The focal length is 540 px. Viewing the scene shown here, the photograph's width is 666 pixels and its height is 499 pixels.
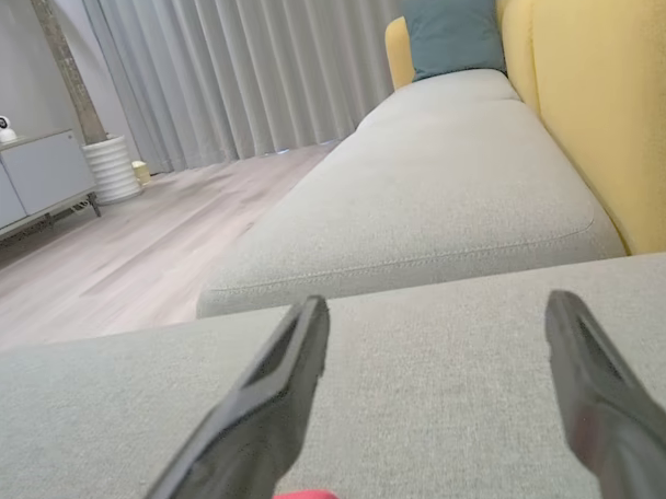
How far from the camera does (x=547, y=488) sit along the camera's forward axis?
222 millimetres

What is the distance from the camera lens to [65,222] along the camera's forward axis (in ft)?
11.13

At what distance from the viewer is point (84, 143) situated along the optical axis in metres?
3.66

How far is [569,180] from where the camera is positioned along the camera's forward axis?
74.6 centimetres

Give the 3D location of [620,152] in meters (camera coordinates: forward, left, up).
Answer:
(0.620, -0.353, 0.121)

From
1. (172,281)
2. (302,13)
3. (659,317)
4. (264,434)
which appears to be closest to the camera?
(264,434)

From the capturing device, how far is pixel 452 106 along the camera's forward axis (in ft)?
5.08

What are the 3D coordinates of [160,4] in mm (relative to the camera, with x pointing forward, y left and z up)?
(3909, 1134, 1641)

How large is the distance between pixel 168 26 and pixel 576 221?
12.805 ft

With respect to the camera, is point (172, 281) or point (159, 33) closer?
point (172, 281)

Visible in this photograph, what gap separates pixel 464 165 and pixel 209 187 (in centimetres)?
273.5

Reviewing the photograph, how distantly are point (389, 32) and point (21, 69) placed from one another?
2072 millimetres

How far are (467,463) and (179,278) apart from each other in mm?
1767

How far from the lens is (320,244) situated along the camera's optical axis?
0.72m

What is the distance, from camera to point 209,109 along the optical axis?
161.82 inches

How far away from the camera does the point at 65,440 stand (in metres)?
0.38

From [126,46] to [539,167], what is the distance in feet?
12.88

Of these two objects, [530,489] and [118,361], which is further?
[118,361]

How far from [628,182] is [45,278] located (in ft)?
7.62

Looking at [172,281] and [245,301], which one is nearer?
[245,301]

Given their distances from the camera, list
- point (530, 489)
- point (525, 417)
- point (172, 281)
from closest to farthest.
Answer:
point (530, 489)
point (525, 417)
point (172, 281)

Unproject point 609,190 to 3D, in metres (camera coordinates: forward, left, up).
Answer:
(0.682, -0.372, 0.081)

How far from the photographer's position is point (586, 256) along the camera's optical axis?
1.955ft
